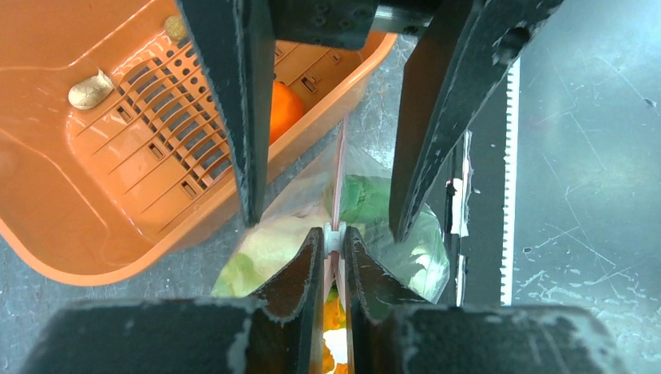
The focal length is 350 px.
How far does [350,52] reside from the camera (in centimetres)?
43.6

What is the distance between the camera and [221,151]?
42.7 cm

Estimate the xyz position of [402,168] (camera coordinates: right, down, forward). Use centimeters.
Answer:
(2.7, -0.7, 12.8)

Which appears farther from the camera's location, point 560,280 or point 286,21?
point 560,280

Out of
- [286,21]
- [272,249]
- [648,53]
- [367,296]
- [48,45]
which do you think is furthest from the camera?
[648,53]

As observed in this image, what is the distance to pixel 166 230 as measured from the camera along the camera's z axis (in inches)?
16.28

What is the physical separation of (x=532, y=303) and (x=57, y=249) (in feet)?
1.66

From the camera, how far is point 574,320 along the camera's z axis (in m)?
0.03

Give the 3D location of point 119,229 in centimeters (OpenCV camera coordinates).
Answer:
(-23.4, 4.7, 38.6)

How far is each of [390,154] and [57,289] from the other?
1.473ft

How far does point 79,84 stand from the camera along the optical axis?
41.4 cm

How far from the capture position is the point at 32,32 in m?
0.35

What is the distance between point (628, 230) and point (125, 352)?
1.812 ft

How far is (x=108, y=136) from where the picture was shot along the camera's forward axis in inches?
16.90

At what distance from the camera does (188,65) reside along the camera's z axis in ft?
1.44

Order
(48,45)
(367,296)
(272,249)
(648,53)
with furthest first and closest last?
1. (648,53)
2. (48,45)
3. (272,249)
4. (367,296)

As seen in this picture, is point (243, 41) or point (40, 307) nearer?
point (243, 41)

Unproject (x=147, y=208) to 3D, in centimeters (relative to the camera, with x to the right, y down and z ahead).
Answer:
(-22.0, 2.6, 41.8)

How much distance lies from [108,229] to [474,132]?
44.3cm

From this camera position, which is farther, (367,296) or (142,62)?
(142,62)

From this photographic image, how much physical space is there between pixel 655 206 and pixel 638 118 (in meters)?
0.12

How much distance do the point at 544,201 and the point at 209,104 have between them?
0.44m

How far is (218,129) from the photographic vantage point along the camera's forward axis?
0.43 metres
